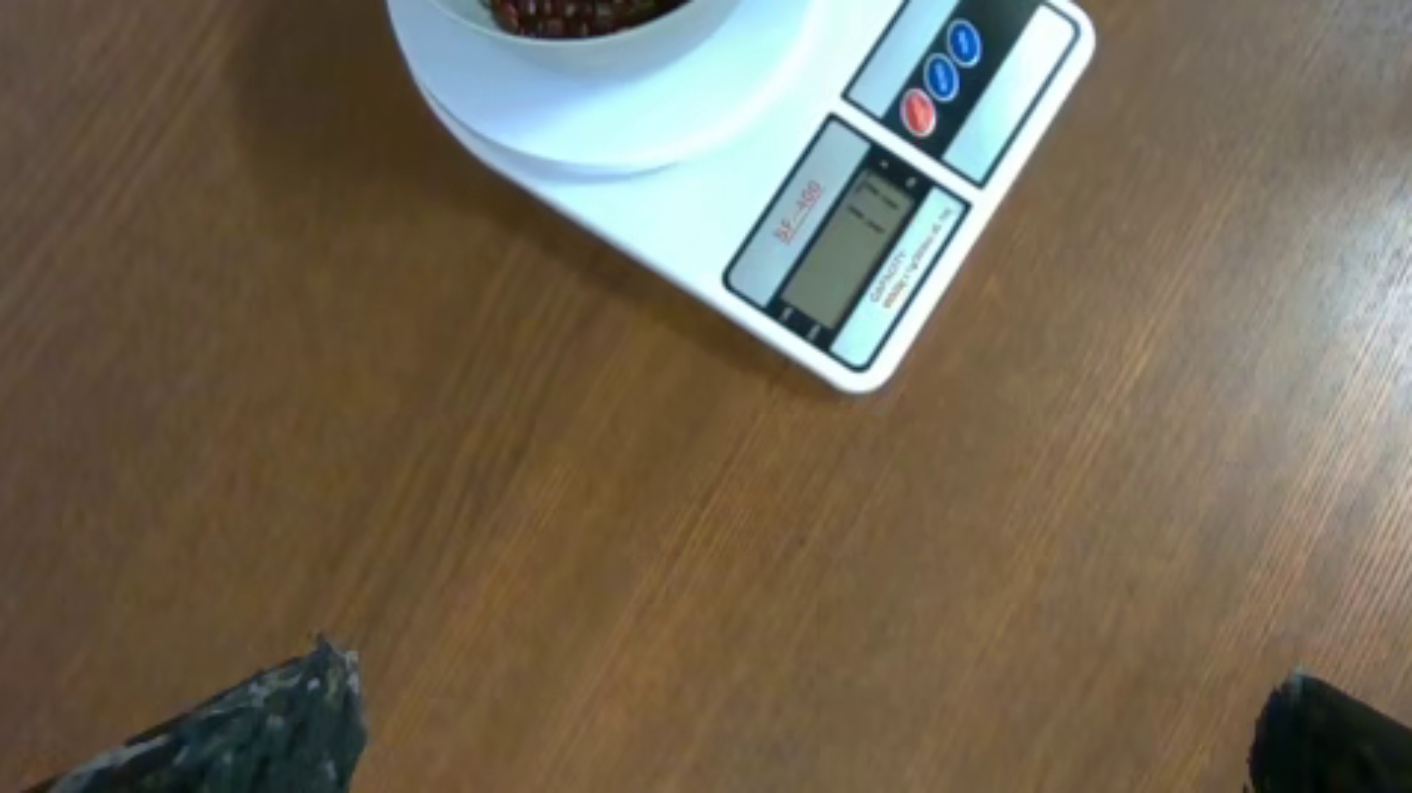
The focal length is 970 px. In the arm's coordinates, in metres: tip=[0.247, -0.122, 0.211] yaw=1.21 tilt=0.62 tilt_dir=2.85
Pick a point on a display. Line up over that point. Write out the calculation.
Display: pixel (868, 217)
Where the gripper would land: (853, 590)
Gap right in the picture ≈ 0.005 m
Gap up in the picture ≈ 0.120 m
Picture right, in the arm's axes = (cos(yaw), sin(yaw)) = (cos(1.21), sin(1.21)) = (0.353, 0.936)
Picture up, in the arm's axes = (-sin(yaw), cos(yaw)) = (-0.936, 0.353)
Move = gap right * picture right + gap up * picture up = 0.005 * (0.353, 0.936) + 0.120 * (-0.936, 0.353) = (-0.111, 0.047) m
Target = tip + move = (0.247, -0.122) + (-0.111, 0.047) = (0.136, -0.075) m
Length of the move = sqrt((-0.111)^2 + 0.047^2) = 0.121 m
Lined up already (within 0.02 m)? 0.121 >= 0.02, so no
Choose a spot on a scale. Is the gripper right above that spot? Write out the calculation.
Scale: pixel (797, 167)
Where the gripper would land: (853, 590)
Gap right in the picture ≈ -0.018 m
Gap up in the picture ≈ 0.135 m
Picture right, in the arm's axes = (cos(yaw), sin(yaw)) = (cos(1.21), sin(1.21)) = (0.353, 0.936)
Picture up, in the arm's axes = (-sin(yaw), cos(yaw)) = (-0.936, 0.353)
Move = gap right * picture right + gap up * picture up = -0.018 * (0.353, 0.936) + 0.135 * (-0.936, 0.353) = (-0.133, 0.031) m
Target = tip + move = (0.247, -0.122) + (-0.133, 0.031) = (0.114, -0.091) m
Length of the move = sqrt((-0.133)^2 + 0.031^2) = 0.137 m
Lined up (within 0.02 m)? 0.137 >= 0.02, so no
